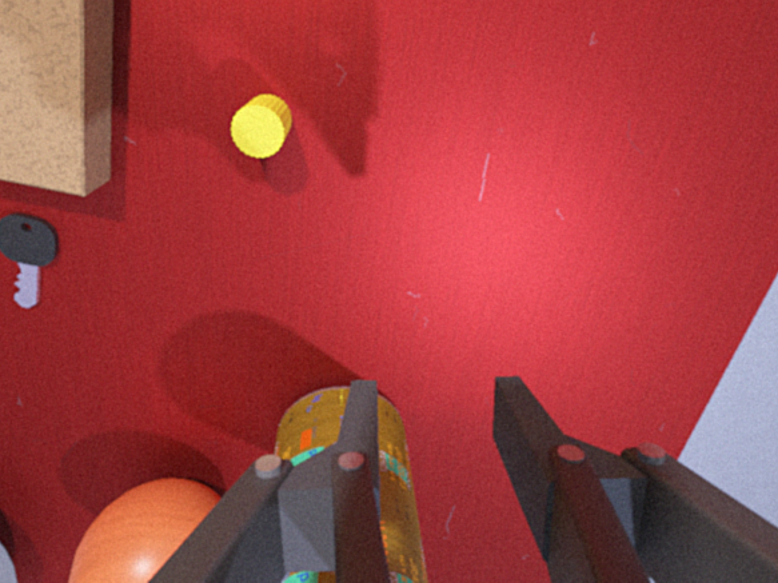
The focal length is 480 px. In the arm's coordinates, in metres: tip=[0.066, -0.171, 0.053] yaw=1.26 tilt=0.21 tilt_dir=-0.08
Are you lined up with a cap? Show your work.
Cap: at (262, 126)
Spot straight below the gripper: (398, 252)
Offset right in the picture ≈ -0.048 m
Offset up in the picture ≈ 0.060 m
Picture right, in the arm's axes = (cos(yaw), sin(yaw)) = (cos(1.26), sin(1.26)) = (0.306, 0.952)
Picture up, in the arm's axes = (-sin(yaw), cos(yaw)) = (-0.952, 0.306)
Move = offset right × picture right + offset up × picture up = -0.048 × (0.306, 0.952) + 0.060 × (-0.952, 0.306) = (-0.072, -0.027) m
New position = tip + move = (0.066, -0.171) + (-0.072, -0.027) = (-0.006, -0.198) m
Length of the move = √((-0.072)² + (-0.027)²) = 0.077 m
Lined up (within 0.02 m)? 0.077 ≥ 0.02, so no
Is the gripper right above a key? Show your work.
Key: at (27, 251)
Spot straight below the gripper: (398, 252)
Offset right in the picture ≈ -0.152 m
Offset up in the picture ≈ 0.008 m
Picture right, in the arm's axes = (cos(yaw), sin(yaw)) = (cos(1.26), sin(1.26)) = (0.306, 0.952)
Picture up, in the arm's axes = (-sin(yaw), cos(yaw)) = (-0.952, 0.306)
Move = offset right × picture right + offset up × picture up = -0.152 × (0.306, 0.952) + 0.008 × (-0.952, 0.306) = (-0.054, -0.142) m
New position = tip + move = (0.066, -0.171) + (-0.054, -0.142) = (0.012, -0.313) m
Length of the move = √((-0.054)² + (-0.142)²) = 0.152 m
Lined up (within 0.02 m)? 0.152 ≥ 0.02, so no
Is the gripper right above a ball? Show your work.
Ball: at (140, 531)
Spot straight below the gripper: (398, 252)
Offset right in the picture ≈ -0.118 m
Offset up in the picture ≈ -0.108 m
Picture right, in the arm's axes = (cos(yaw), sin(yaw)) = (cos(1.26), sin(1.26)) = (0.306, 0.952)
Picture up, in the arm's axes = (-sin(yaw), cos(yaw)) = (-0.952, 0.306)
Move = offset right × picture right + offset up × picture up = -0.118 × (0.306, 0.952) + (-0.108) × (-0.952, 0.306) = (0.067, -0.145) m
New position = tip + move = (0.066, -0.171) + (0.067, -0.145) = (0.133, -0.316) m
Length of the move = √(0.067² + (-0.145)²) = 0.160 m
Lined up (within 0.02 m)? 0.160 ≥ 0.02, so no
